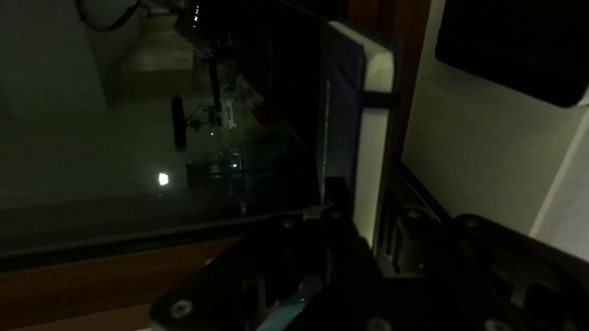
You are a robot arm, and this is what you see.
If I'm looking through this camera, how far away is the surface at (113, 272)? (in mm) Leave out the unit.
362
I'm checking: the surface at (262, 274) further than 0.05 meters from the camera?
yes
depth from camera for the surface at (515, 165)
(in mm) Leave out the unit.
199
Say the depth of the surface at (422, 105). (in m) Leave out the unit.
0.283
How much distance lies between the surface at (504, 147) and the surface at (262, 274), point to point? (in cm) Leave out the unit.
17.8
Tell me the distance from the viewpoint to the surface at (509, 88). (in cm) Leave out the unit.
18.4
